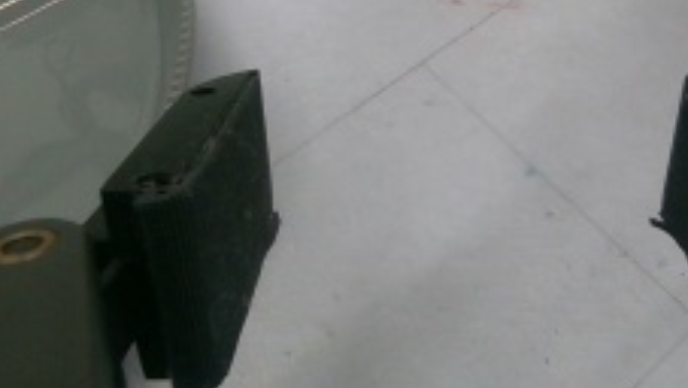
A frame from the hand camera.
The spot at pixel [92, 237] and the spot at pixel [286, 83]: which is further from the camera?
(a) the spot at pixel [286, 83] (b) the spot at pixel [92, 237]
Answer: a
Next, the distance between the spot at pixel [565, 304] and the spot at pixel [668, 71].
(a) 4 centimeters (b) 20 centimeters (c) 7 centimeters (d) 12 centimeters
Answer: c
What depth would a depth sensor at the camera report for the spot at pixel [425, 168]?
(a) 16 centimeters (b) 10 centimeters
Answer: a
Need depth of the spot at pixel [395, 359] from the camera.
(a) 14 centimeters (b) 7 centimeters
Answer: a
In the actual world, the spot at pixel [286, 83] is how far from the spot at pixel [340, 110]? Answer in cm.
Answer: 2 centimeters
